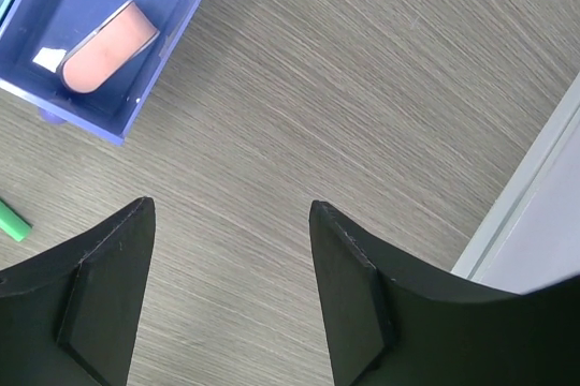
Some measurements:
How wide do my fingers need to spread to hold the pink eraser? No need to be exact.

Maybe 1 in.

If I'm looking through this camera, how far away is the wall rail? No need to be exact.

The depth is 16 in.

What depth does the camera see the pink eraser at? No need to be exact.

I'd say 9 in.

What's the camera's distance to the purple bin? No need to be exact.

Depth: 8 in.

